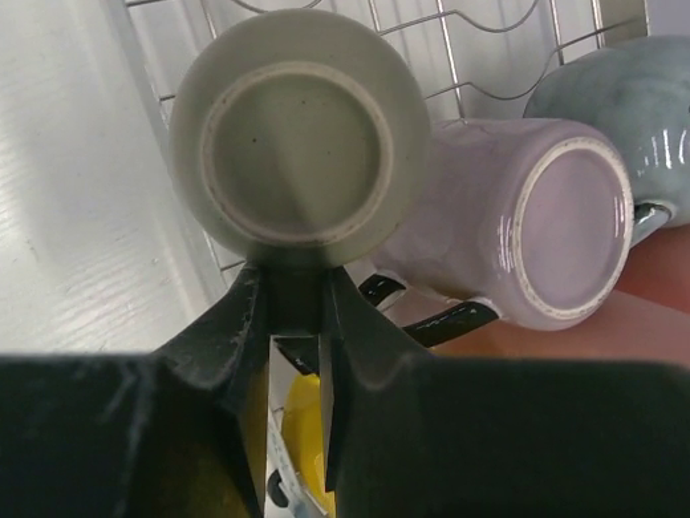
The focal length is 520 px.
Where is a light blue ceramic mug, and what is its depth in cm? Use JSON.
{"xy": [649, 92], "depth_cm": 22.8}
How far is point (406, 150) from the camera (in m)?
0.113
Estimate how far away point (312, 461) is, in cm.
22.0
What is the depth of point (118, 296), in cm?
25.2
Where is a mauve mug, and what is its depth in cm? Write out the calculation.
Pixel: (516, 229)
Opposite edges: (482, 303), (546, 120)
Size in the image = √((546 − 482)² + (303 − 120)²) = 194 px
Real size ≈ 7.2 cm
Distance from the camera = focal length × real size / size in the image = 520 × 7.2 / 194 = 19.3 cm
